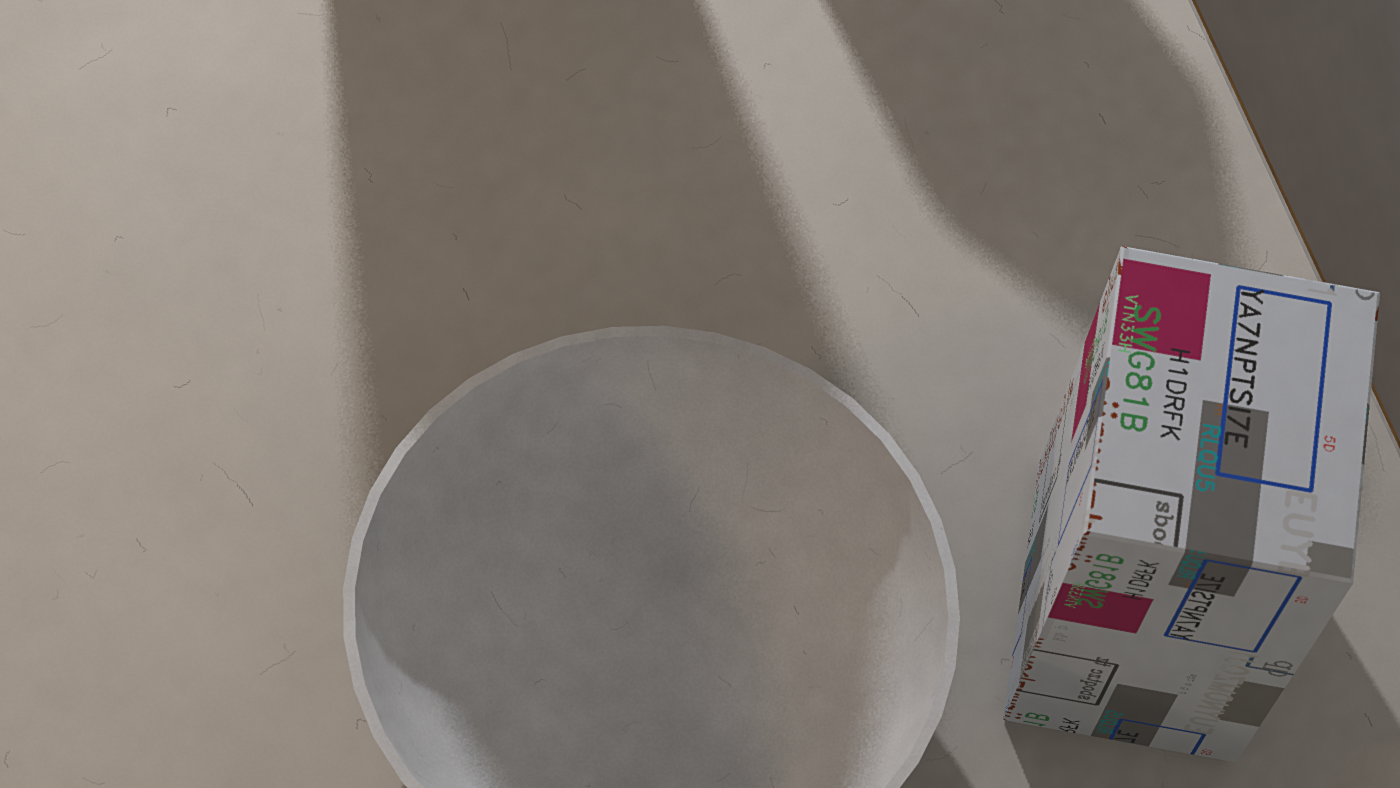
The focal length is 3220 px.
### How far from the camera would you say the box at (x=1194, y=504) is?
[A] 765 millimetres
[B] 1332 millimetres
A

### What's the distance from my viewpoint to the spot at pixel (x=804, y=455)?
[A] 1355 millimetres
[B] 2099 millimetres
[C] 565 millimetres
[D] 875 millimetres
D

### Distance, the bowl at (x=650, y=578) to the spot at pixel (x=206, y=176)?
[A] 180 millimetres
[B] 357 millimetres
[C] 91 millimetres
[D] 46 millimetres
A

### camera to the bowl at (x=650, y=578) distance pls
[A] 445 millimetres
[B] 890 millimetres
B

